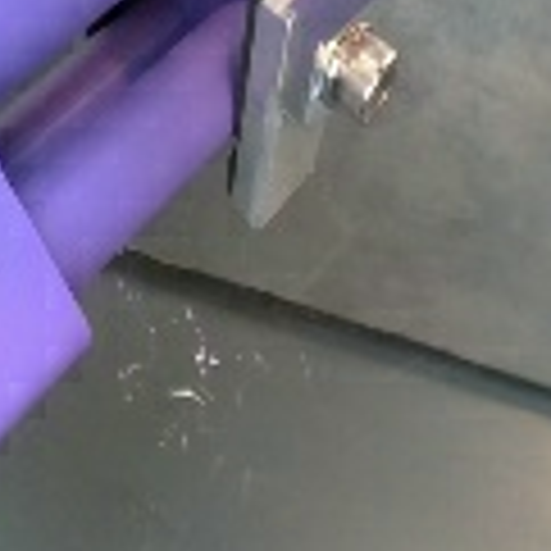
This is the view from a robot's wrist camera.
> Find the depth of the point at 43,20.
I'd say 4.6 inches.
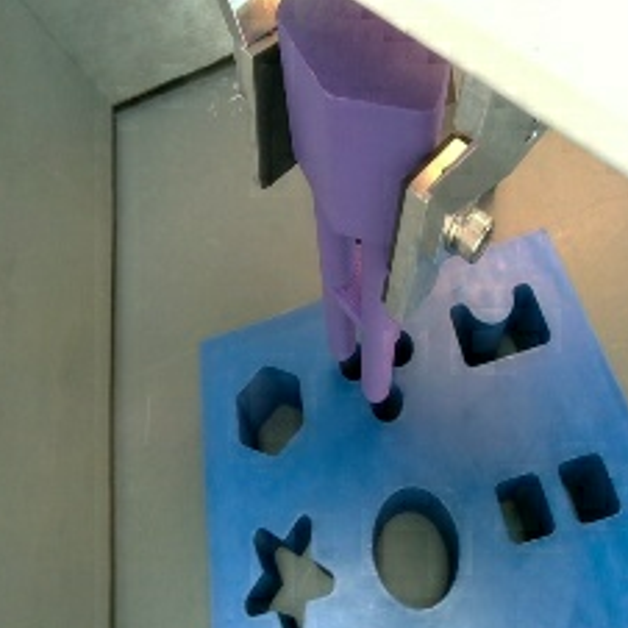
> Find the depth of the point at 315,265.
I'd say 13.9 inches.
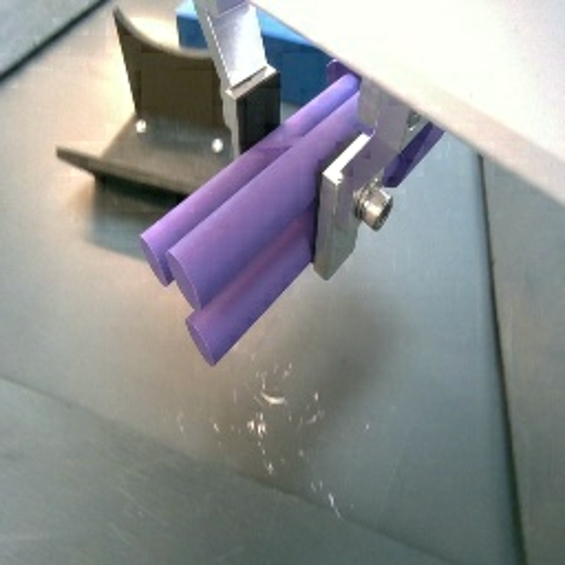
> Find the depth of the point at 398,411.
I'd say 7.9 inches.
